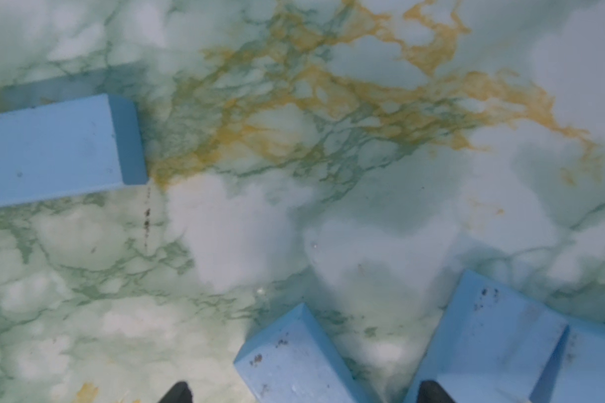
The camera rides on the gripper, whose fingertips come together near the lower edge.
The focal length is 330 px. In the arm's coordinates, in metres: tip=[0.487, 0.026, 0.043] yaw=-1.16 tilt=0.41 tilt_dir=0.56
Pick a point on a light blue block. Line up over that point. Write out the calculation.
Light blue block: pixel (494, 340)
Spot straight below the gripper: (301, 371)
Offset right in the image ≈ 0.060 m
Offset up in the image ≈ 0.013 m
Image right, in the arm's axes = (cos(yaw), sin(yaw)) = (cos(-1.16), sin(-1.16)) = (0.399, -0.917)
Image up, in the arm's axes = (-sin(yaw), cos(yaw)) = (0.917, 0.399)
Move = offset right · image right + offset up · image up = 0.060 · (0.399, -0.917) + 0.013 · (0.917, 0.399) = (0.036, -0.050) m
Goal = tip + move = (0.487, 0.026) + (0.036, -0.050) = (0.523, -0.024) m
Distance to move = √(0.036² + (-0.050)²) = 0.062 m
Already lined up (within 0.02 m)? 0.062 ≥ 0.02, so no
